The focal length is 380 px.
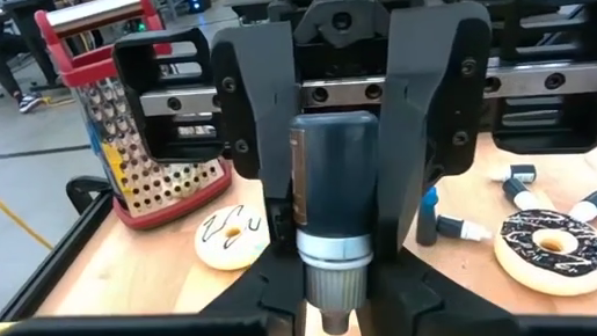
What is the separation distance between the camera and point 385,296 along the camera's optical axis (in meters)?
0.073

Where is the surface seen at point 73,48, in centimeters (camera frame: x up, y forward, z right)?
(12.2, 37.3, -22.8)

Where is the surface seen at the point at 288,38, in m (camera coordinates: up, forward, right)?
(0.041, 0.121, -0.003)

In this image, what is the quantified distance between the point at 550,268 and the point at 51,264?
1.580 feet

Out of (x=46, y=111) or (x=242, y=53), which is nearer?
(x=242, y=53)

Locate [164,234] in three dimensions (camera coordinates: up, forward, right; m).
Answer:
(-0.079, 0.443, -0.160)

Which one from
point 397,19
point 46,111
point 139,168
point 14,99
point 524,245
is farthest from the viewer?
point 14,99

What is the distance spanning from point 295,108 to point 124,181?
374 millimetres

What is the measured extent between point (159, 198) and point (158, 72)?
1.004 ft

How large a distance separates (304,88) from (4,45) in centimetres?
444.3

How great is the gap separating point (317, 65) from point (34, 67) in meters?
5.042

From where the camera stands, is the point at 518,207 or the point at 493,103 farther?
the point at 518,207

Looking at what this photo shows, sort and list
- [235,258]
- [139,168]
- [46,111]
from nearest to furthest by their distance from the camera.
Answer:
[235,258] < [139,168] < [46,111]

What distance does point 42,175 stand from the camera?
2415 millimetres

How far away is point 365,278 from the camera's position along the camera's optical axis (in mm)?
82

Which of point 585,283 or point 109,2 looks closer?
point 585,283

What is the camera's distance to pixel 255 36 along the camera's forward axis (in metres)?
0.124

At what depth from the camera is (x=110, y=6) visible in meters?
0.372

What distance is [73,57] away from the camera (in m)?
0.365

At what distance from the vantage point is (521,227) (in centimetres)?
32.8

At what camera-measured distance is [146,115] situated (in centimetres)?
16.2

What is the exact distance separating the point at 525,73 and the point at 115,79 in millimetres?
363

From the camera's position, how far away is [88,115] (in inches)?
15.04
